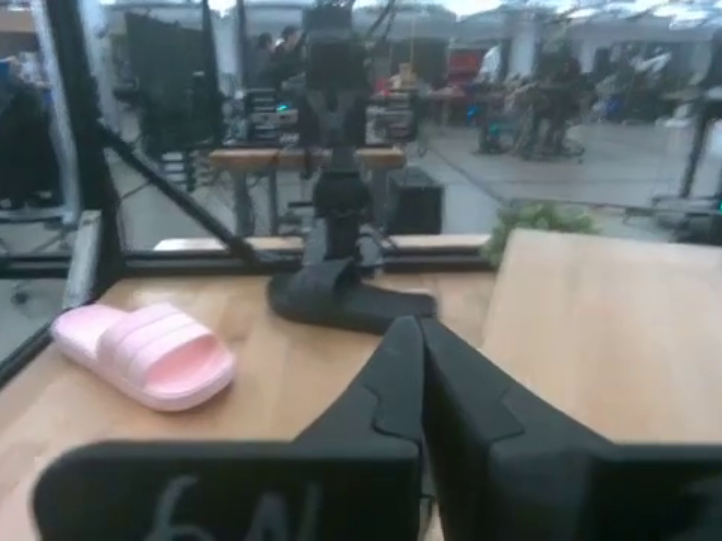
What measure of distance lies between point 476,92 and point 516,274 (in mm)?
4494

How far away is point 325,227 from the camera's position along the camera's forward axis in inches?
28.97

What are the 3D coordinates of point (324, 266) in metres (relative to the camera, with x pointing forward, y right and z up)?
(0.639, -0.048, 0.005)

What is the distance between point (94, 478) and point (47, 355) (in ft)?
2.060

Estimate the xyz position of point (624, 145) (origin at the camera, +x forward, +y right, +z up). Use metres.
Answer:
(4.287, 2.360, 1.122)

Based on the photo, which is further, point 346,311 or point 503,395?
point 346,311

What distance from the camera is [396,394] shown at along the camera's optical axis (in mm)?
71

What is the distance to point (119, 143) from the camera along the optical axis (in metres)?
0.706

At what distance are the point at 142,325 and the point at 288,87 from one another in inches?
11.35

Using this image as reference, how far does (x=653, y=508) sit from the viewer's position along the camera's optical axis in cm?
3.4

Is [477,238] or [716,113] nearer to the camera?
[477,238]

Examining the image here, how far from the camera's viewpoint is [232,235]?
757 mm

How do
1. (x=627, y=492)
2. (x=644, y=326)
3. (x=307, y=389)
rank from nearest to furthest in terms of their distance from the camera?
1. (x=627, y=492)
2. (x=644, y=326)
3. (x=307, y=389)

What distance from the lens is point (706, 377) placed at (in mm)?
252

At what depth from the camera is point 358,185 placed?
0.709m

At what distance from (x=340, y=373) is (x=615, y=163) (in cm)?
461.8

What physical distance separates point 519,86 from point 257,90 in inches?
174.49

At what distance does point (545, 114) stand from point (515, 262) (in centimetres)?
454.9

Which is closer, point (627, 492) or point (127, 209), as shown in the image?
point (627, 492)

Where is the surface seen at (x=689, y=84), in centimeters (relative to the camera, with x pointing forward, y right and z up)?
(412.4, 284.3, 160.6)

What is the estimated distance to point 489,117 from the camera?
4.521 meters

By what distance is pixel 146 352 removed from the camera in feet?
1.517

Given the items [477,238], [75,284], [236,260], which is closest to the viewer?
[75,284]
